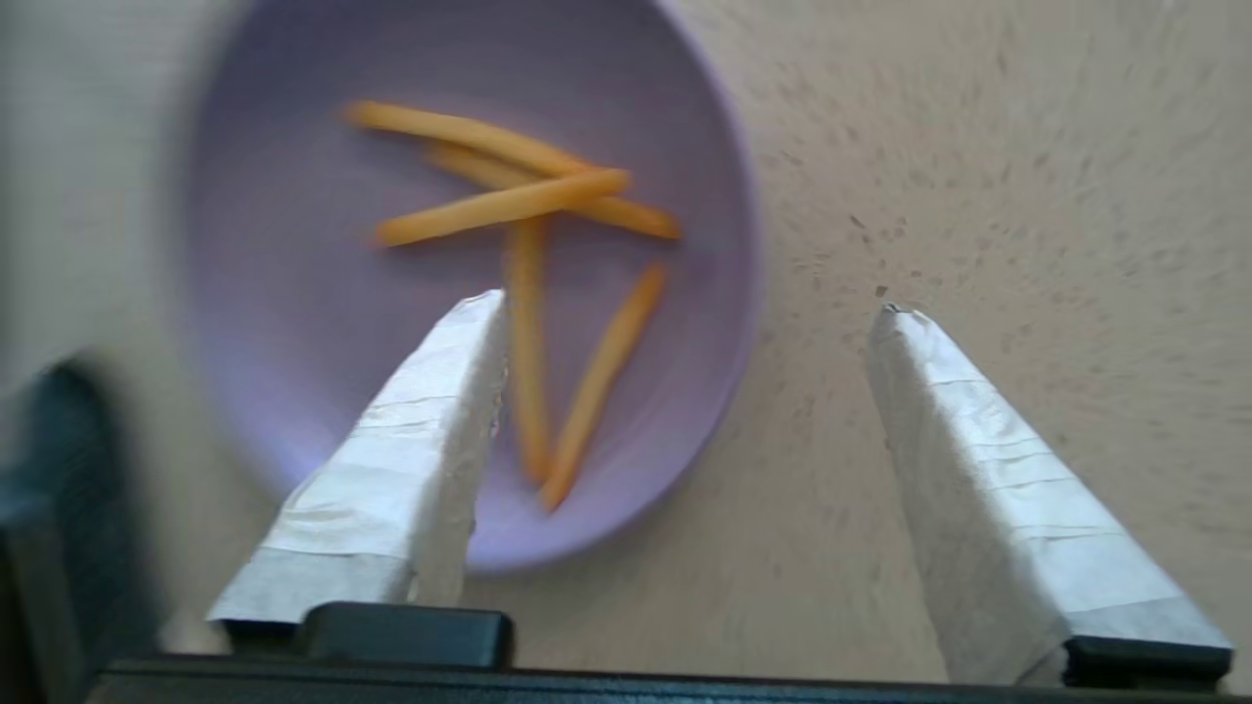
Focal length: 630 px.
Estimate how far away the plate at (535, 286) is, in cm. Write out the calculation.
Actual size ≈ 18.8 cm
Edge pixels: (190, 286), (757, 286)
Size in pixels = 757 - 190 = 567 px
Depth = focal length * actual size / size in pixels = 630 * 18.8 / 567 = 20.9 cm
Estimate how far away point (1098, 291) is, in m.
0.17
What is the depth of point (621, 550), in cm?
21.7
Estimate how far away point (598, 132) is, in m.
0.20
